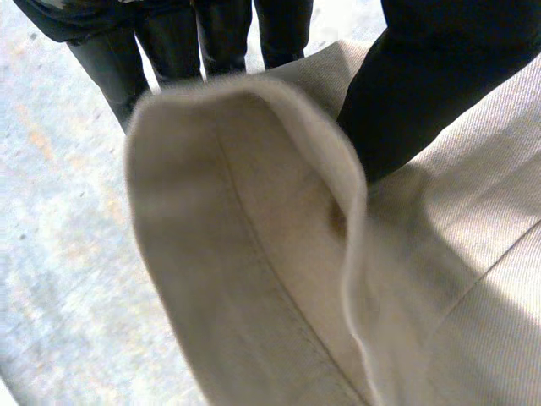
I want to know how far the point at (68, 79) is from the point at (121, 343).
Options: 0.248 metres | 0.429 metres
0.429 metres
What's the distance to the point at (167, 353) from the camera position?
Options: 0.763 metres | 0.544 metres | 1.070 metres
0.544 metres
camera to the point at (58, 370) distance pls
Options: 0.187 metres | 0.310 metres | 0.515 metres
0.515 metres
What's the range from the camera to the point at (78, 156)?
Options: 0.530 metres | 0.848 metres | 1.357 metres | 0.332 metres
0.530 metres
